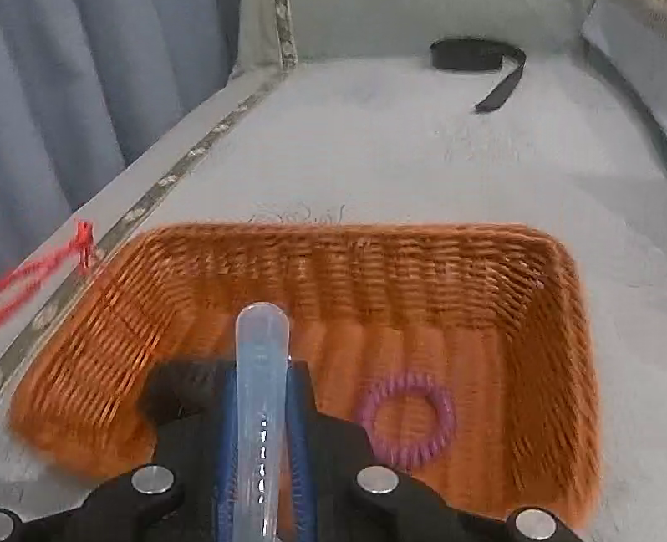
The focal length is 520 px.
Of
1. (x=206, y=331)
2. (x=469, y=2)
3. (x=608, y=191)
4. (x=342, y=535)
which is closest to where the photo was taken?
(x=342, y=535)

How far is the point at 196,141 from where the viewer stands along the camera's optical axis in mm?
724

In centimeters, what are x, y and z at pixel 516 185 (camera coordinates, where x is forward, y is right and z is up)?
(48.4, 18.4, 8.3)

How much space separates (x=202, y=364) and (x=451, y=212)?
295 mm

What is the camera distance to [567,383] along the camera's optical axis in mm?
211

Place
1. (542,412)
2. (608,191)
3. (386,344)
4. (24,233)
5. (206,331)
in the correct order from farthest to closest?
(24,233) > (608,191) > (206,331) > (386,344) > (542,412)

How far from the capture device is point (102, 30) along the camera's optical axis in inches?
27.75

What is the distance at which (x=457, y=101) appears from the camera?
0.701 meters

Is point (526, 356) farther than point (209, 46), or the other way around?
point (209, 46)

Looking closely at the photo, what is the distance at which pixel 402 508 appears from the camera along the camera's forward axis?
0.072 meters

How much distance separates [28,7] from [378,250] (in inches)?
24.83

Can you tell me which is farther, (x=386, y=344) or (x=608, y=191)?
(x=608, y=191)

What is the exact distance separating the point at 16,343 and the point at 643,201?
60.4 centimetres

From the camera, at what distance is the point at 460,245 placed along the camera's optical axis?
30.6cm

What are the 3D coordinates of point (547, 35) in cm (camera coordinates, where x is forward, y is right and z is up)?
(89.4, 44.3, 46.1)

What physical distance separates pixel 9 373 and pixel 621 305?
1.553 ft

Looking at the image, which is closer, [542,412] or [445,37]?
[542,412]

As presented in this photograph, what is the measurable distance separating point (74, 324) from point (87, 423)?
0.204 ft

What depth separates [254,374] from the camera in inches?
4.49

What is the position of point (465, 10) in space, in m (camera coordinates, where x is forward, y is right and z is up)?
(0.921, 0.282, 0.516)

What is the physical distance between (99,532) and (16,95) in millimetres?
678

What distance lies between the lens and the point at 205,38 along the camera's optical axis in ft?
3.361

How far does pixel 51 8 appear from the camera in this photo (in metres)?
0.585
